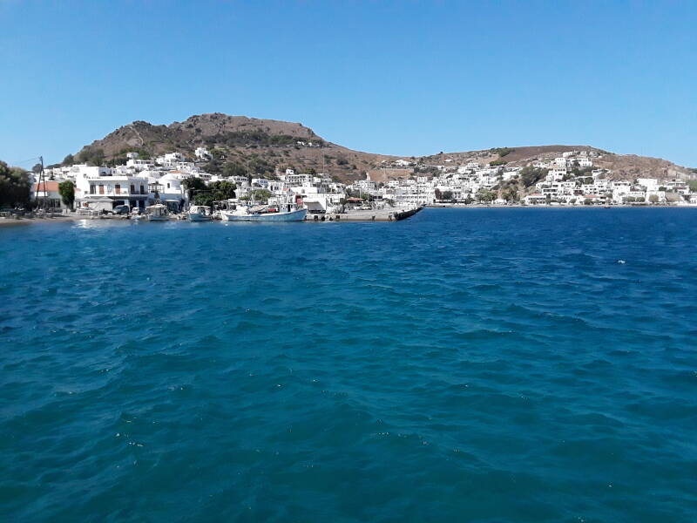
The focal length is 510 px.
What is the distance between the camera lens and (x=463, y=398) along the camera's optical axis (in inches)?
363

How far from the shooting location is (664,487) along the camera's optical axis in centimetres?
650

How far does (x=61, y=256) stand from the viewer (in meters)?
31.2

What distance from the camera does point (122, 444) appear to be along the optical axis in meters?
7.51

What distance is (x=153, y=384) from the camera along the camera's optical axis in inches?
390

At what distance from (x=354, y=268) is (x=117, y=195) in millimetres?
65054

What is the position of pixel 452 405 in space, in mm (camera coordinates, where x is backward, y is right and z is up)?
(-8938, 1808, -2505)

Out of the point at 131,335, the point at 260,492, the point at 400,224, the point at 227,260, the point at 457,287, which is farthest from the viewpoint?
the point at 400,224

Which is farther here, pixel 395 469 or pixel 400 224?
pixel 400 224

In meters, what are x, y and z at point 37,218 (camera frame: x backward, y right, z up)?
(-66.69, -40.25, 5.59)

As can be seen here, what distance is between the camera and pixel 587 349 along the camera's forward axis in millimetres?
12156

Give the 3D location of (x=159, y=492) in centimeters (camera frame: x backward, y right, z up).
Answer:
(-632, -233, -283)

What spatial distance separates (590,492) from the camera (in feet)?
20.9

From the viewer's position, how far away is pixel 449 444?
298 inches

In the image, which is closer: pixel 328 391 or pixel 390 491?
pixel 390 491

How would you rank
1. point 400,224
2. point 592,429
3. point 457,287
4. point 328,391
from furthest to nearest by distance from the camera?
1. point 400,224
2. point 457,287
3. point 328,391
4. point 592,429

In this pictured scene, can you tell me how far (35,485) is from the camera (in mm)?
6457

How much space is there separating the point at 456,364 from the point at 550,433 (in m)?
3.37

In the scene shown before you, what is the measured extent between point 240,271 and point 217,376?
1575cm

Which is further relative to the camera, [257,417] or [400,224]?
[400,224]

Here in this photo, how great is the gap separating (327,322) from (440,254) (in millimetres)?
20506

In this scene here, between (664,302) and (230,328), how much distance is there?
571 inches

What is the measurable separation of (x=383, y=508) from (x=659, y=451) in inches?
168
